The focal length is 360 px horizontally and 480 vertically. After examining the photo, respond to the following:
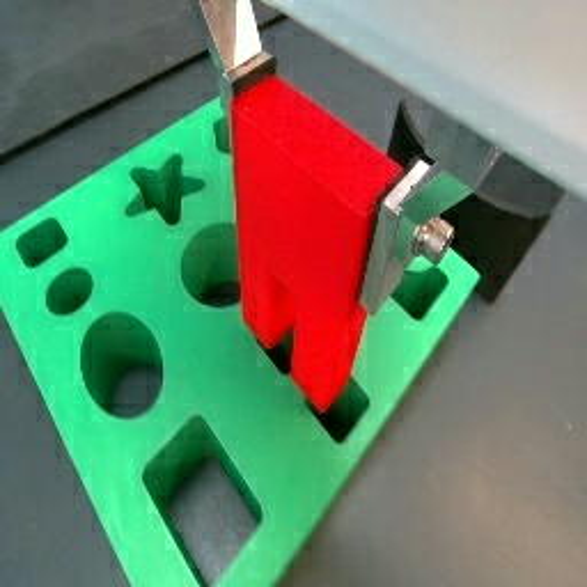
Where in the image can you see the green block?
[138, 439]

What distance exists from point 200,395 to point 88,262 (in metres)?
0.103

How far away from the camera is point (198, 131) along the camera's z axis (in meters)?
0.286

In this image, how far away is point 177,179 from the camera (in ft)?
0.934

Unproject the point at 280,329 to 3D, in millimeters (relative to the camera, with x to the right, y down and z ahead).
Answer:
(-3, 13, 193)

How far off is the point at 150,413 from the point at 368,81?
1.230 ft

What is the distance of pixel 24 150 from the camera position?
1.121 ft

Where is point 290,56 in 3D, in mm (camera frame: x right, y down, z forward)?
(4, -221, 439)

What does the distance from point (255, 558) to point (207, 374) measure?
2.84 inches

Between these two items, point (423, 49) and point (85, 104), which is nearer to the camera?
point (423, 49)

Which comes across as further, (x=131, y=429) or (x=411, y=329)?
(x=411, y=329)

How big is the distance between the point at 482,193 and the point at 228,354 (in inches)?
7.86

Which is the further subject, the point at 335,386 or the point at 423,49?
the point at 335,386

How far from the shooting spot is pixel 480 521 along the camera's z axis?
21.4 centimetres

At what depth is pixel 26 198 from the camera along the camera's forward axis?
314 mm

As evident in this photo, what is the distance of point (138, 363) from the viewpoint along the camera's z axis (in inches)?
9.76

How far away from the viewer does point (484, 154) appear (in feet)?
0.279

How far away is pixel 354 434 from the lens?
0.184 m
